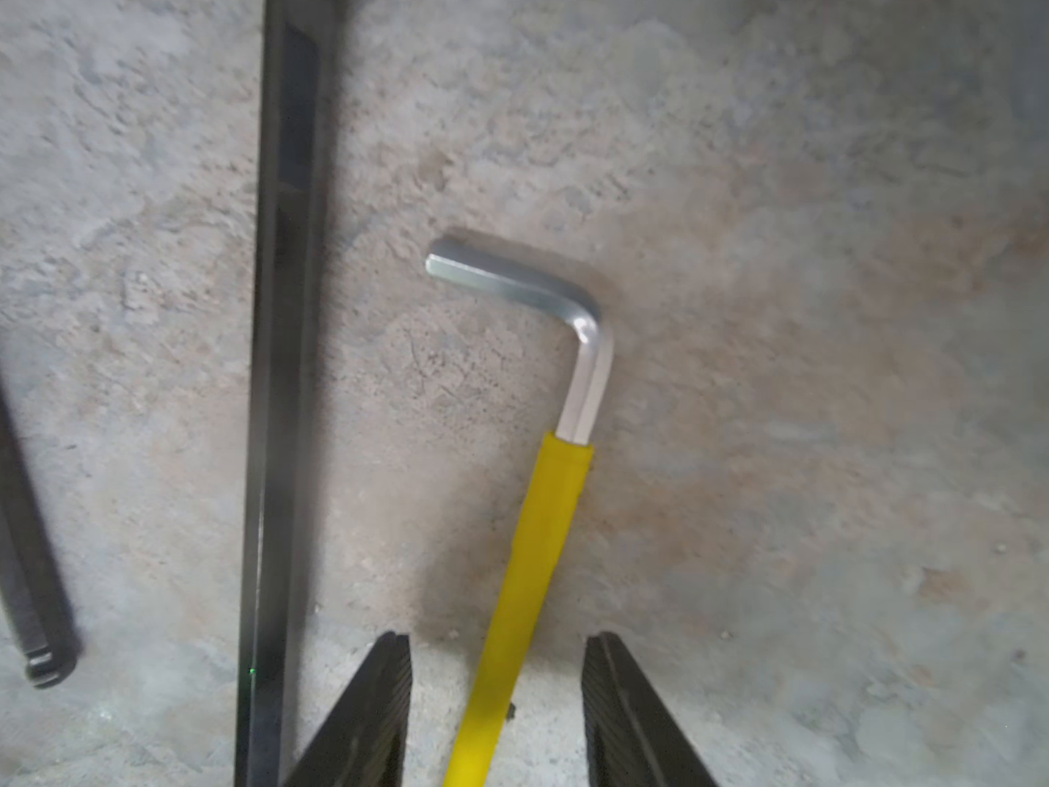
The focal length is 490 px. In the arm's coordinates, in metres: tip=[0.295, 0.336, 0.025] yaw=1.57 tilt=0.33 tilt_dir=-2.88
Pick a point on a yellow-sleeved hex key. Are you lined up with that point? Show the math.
Yellow-sleeved hex key: pixel (545, 532)
Going straight down, the gripper lands at: (504, 639)
Gap right in the picture ≈ 0.007 m
Gap up in the picture ≈ 0.022 m
Picture right, in the arm's axes = (cos(yaw), sin(yaw)) = (cos(1.57), sin(1.57)) = (0.001, 1.000)
Picture up, in the arm's axes = (-sin(yaw), cos(yaw)) = (-1.000, 0.001)
Move = gap right × picture right + gap up × picture up = 0.007 × (0.001, 1.000) + 0.022 × (-1.000, 0.001) = (-0.022, 0.007) m
Target = tip + move = (0.295, 0.336) + (-0.022, 0.007) = (0.273, 0.343) m
Distance to move = √((-0.022)² + 0.007²) = 0.023 m
Lined up (within 0.02 m)? 0.023 ≥ 0.02, so no
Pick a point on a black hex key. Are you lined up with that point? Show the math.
Black hex key: pixel (282, 363)
Going straight down, the gripper lands at: (504, 639)
Gap right in the picture ≈ -0.042 m
Gap up in the picture ≈ 0.051 m
Picture right, in the arm's axes = (cos(yaw), sin(yaw)) = (cos(1.57), sin(1.57)) = (0.001, 1.000)
Picture up, in the arm's axes = (-sin(yaw), cos(yaw)) = (-1.000, 0.001)
Move = gap right × picture right + gap up × picture up = -0.042 × (0.001, 1.000) + 0.051 × (-1.000, 0.001) = (-0.051, -0.042) m
Target = tip + move = (0.295, 0.336) + (-0.051, -0.042) = (0.244, 0.294) m
Distance to move = √((-0.051)² + (-0.042)²) = 0.066 m
Lined up (within 0.02 m)? 0.066 ≥ 0.02, so no
